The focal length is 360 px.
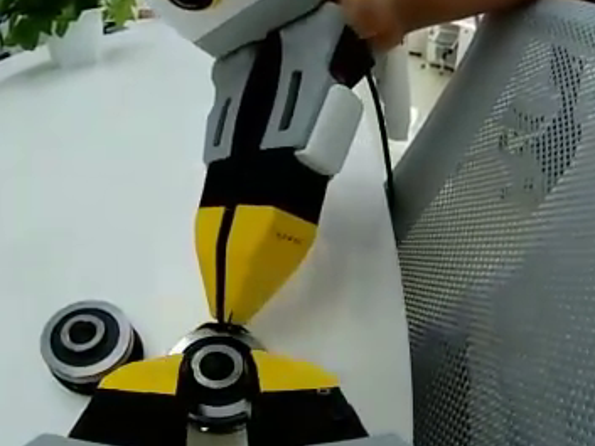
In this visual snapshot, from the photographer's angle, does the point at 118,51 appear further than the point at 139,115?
Yes

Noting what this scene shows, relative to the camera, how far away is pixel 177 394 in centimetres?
8.2

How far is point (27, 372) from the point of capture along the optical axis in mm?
116

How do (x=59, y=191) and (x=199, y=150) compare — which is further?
(x=199, y=150)

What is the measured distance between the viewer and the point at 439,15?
194 mm

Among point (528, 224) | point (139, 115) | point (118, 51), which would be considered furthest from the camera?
point (118, 51)

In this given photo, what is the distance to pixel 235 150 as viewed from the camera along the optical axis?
0.144 meters

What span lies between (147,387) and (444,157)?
22.7 cm

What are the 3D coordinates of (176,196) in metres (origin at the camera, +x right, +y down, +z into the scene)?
(-0.085, -0.019, 0.241)

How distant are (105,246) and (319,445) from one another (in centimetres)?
17.8

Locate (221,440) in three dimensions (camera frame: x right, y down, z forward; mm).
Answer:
(-25, 83, 115)

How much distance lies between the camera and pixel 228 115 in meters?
0.151

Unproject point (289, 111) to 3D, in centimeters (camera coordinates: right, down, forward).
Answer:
(-0.3, -4.2, 13.2)

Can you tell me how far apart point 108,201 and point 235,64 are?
14.3cm

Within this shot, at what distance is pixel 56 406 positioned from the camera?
0.108 m

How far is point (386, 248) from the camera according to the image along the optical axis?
216 mm

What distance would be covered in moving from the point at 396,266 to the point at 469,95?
13.2 cm

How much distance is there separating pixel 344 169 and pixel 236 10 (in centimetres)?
18.2

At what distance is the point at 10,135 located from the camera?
1.035 ft

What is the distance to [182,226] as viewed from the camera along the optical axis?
21.5 cm

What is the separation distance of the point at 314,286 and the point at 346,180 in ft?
0.379

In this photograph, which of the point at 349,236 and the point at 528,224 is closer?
the point at 528,224

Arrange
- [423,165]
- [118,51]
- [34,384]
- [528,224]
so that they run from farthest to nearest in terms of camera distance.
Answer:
[118,51] → [423,165] → [528,224] → [34,384]
